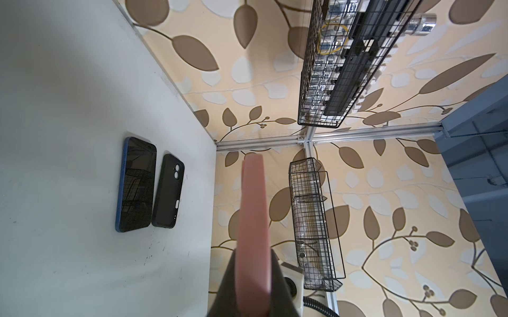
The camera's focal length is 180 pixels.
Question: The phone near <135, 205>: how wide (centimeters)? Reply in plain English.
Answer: Around 6.6 centimeters, I'd say.

